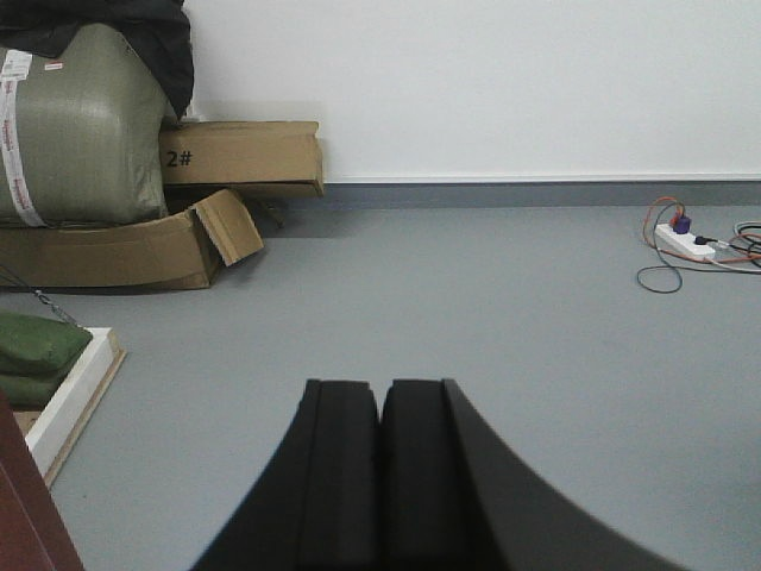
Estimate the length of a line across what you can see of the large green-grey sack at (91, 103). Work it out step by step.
True size ≈ 58.3 cm
Endpoints: (91, 24), (91, 224)
Apparent size = 224 - 24 = 200 px
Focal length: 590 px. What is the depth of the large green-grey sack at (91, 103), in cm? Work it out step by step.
Depth = focal length · true size / apparent size = 590 · 58.3 / 200 = 172.0 cm
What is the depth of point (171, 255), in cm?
173.1
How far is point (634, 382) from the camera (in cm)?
145.0
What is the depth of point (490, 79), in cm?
202.1
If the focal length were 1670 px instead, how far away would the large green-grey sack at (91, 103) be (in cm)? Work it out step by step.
Depth = focal length · true size / apparent size = 1670 · 58.3 / 200 = 486.8 cm
